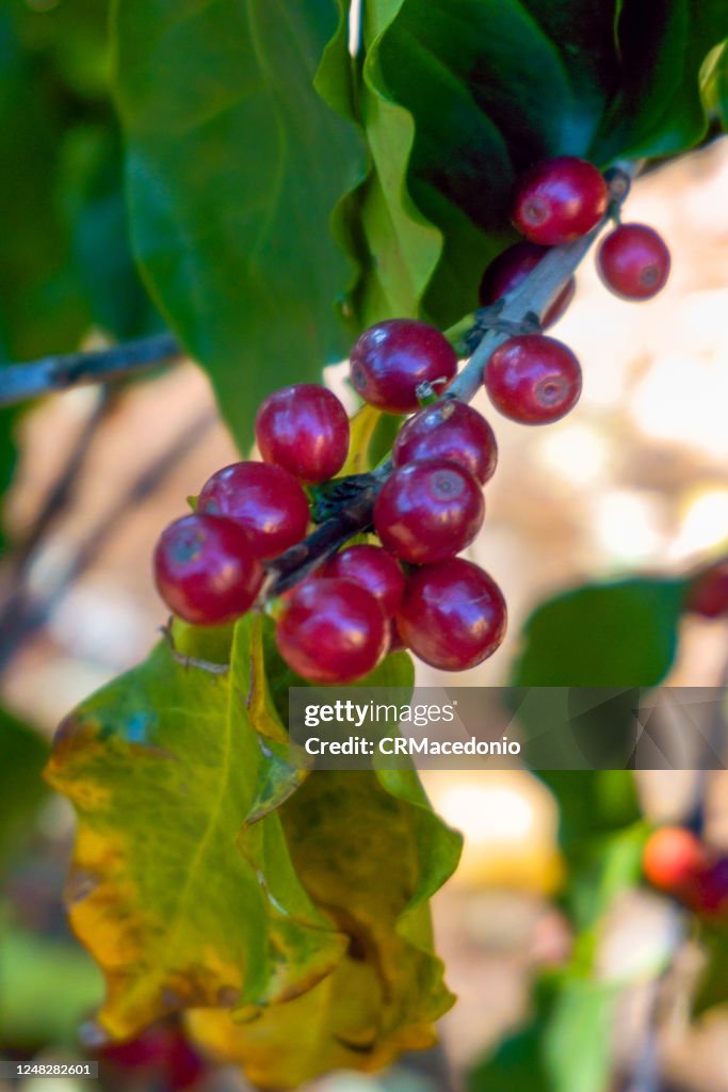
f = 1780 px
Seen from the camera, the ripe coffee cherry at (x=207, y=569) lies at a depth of 0.194 meters.
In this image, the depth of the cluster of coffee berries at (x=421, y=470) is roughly 0.200 meters.
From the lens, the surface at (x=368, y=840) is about 0.244 meters away.
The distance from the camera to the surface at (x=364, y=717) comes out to 0.233 meters.
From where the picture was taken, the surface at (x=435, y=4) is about 0.243 meters away.
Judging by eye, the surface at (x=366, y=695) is 0.234 meters from the camera.
